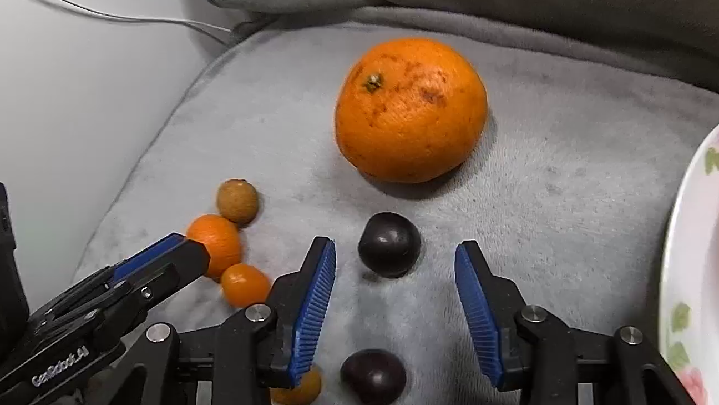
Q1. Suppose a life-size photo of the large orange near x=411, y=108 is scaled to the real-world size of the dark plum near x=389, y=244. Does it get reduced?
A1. Yes.

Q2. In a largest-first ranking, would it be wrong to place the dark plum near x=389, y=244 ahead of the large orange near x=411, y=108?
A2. Yes.

